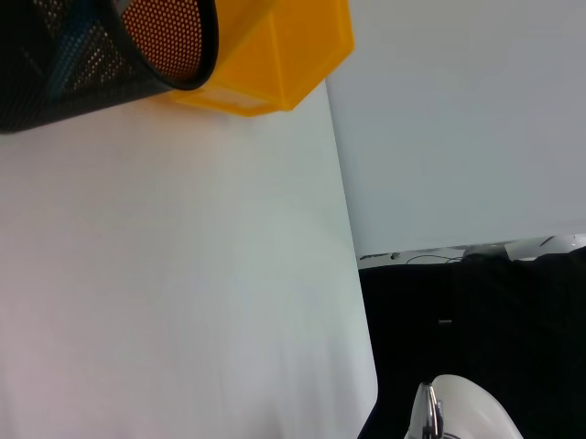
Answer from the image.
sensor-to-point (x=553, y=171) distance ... 27 inches
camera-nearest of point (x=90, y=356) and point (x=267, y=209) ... Point (x=90, y=356)
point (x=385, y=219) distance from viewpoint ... 31 inches
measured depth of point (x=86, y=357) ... 12 inches
